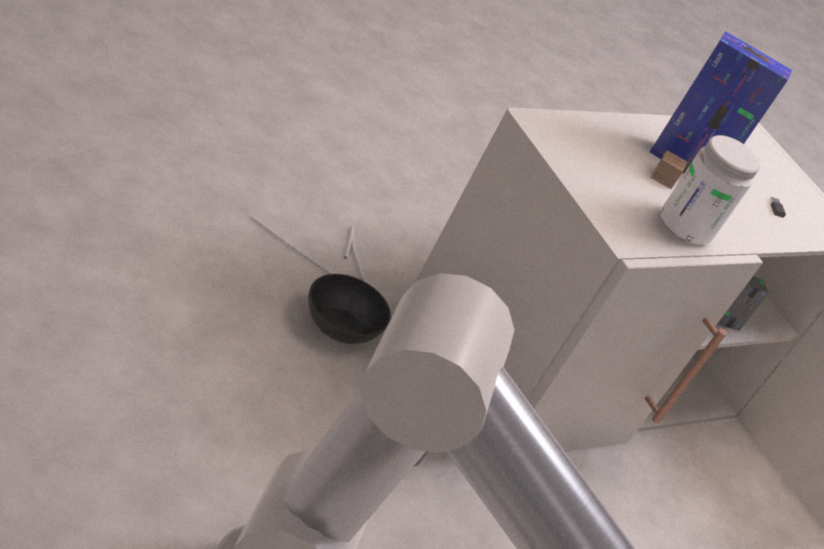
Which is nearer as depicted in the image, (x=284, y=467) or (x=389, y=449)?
(x=389, y=449)

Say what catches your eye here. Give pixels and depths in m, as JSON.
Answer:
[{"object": "plug", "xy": [777, 208], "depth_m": 1.624}]

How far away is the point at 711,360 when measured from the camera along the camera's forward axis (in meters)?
1.889

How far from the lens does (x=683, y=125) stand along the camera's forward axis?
158.2cm

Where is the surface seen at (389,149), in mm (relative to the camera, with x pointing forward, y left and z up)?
(2028, 36, 198)

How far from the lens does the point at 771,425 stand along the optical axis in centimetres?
180.9

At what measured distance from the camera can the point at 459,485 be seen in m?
1.544

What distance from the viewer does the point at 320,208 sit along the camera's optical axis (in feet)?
6.048

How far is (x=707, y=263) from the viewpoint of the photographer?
4.832 feet

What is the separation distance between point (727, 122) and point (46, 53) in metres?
0.973

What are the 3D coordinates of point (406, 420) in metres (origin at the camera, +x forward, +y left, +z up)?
(1.069, 0.005, -0.122)

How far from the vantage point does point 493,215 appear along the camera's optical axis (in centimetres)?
158.7

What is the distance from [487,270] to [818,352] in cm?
48.9

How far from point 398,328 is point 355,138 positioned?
98.5cm

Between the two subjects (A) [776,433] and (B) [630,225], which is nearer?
(B) [630,225]

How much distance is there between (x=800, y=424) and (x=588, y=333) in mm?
472

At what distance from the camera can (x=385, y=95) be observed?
214.5 cm

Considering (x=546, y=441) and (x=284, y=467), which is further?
(x=284, y=467)
